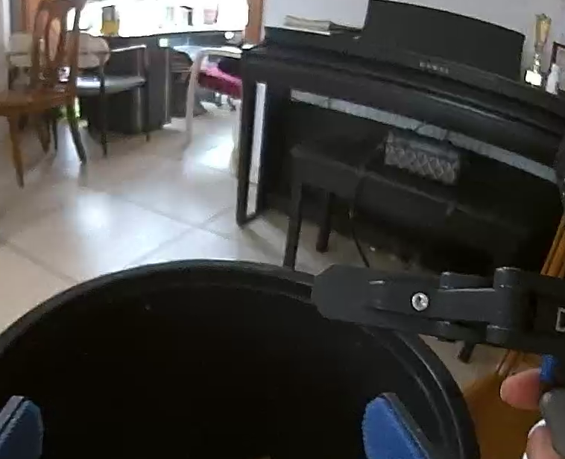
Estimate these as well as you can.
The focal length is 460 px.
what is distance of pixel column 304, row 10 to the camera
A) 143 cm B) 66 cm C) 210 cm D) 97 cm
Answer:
C)
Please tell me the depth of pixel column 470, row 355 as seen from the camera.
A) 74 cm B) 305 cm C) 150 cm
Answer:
C)
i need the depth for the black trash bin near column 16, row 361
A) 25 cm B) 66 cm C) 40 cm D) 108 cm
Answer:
A)
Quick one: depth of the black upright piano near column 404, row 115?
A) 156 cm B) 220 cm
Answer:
A)
